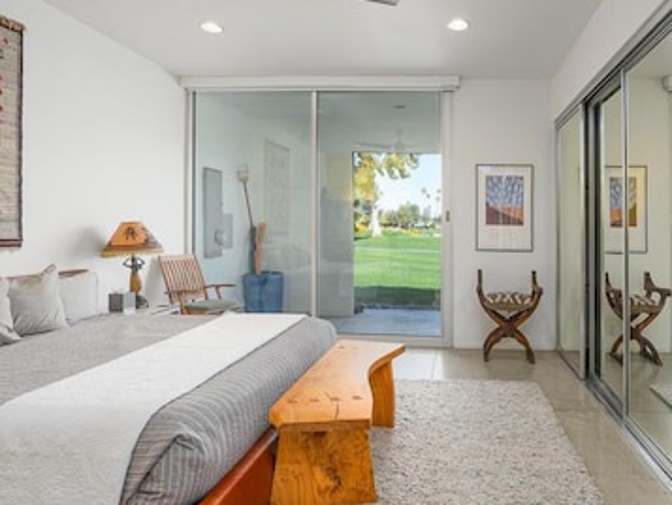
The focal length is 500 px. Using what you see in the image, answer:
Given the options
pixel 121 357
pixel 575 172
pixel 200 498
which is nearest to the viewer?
pixel 200 498

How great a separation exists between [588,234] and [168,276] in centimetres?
384

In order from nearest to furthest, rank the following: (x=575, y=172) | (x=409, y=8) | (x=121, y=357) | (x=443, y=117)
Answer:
(x=121, y=357) → (x=409, y=8) → (x=575, y=172) → (x=443, y=117)

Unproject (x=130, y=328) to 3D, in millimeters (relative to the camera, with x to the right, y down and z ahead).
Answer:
(-1229, 470, 3290)

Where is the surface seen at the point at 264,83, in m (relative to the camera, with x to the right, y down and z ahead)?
(-0.70, -1.76, 5.38)

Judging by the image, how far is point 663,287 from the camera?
2527mm

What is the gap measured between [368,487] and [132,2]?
142 inches

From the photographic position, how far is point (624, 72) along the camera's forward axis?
2934 mm

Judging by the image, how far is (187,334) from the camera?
3010mm

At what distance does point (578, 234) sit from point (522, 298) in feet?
2.93

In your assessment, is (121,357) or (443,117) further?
(443,117)

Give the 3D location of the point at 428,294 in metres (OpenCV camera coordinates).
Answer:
(1.02, 0.46, 5.28)

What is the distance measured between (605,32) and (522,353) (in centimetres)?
302

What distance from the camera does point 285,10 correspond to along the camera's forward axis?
371 cm

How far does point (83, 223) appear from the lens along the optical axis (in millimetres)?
4294

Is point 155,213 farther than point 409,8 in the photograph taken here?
Yes

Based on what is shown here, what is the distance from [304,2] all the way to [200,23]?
0.99 m

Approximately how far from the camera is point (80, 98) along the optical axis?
13.9ft

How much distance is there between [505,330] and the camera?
15.0 feet

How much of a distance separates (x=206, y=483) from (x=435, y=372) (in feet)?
9.26

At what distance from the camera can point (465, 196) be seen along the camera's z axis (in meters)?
5.07

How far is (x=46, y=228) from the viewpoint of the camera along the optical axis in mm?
3949

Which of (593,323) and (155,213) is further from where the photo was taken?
(155,213)
